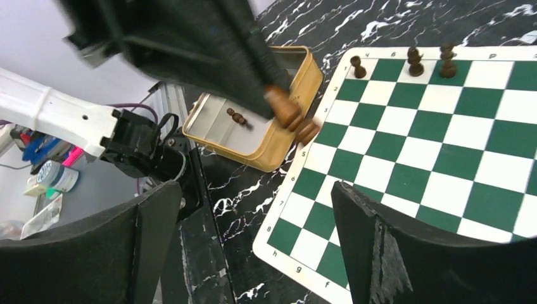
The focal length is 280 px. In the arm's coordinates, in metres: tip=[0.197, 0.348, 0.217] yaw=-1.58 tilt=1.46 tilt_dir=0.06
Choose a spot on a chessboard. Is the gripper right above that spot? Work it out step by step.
Chessboard: at (425, 139)
Spot straight below the gripper: (354, 255)
Gap right in the image ~ 0.103 m
Gap up in the image ~ 0.111 m
Image right, in the arm's axes = (cos(yaw), sin(yaw)) = (cos(-1.58), sin(-1.58)) = (-0.009, -1.000)
Image up, in the arm's axes = (-sin(yaw), cos(yaw)) = (1.000, -0.009)
Move = gap right * image right + gap up * image up = 0.103 * (-0.009, -1.000) + 0.111 * (1.000, -0.009) = (0.110, -0.104) m
Goal = tip + move = (0.197, 0.348) + (0.110, -0.104) = (0.307, 0.244) m
Length of the move = sqrt(0.110**2 + (-0.104)**2) = 0.151 m
Lined up (within 0.02 m)? 0.151 >= 0.02, so no
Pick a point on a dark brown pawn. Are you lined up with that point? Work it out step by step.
Dark brown pawn: at (360, 72)
Spot straight below the gripper: (354, 255)
Gap right in the image ~ 0.057 m
Gap up in the image ~ 0.235 m
Image right, in the arm's axes = (cos(yaw), sin(yaw)) = (cos(-1.58), sin(-1.58)) = (-0.009, -1.000)
Image up, in the arm's axes = (-sin(yaw), cos(yaw)) = (1.000, -0.009)
Move = gap right * image right + gap up * image up = 0.057 * (-0.009, -1.000) + 0.235 * (1.000, -0.009) = (0.234, -0.059) m
Goal = tip + move = (0.197, 0.348) + (0.234, -0.059) = (0.431, 0.289) m
Length of the move = sqrt(0.234**2 + (-0.059)**2) = 0.241 m
Lined up (within 0.02 m)? 0.241 >= 0.02, so no
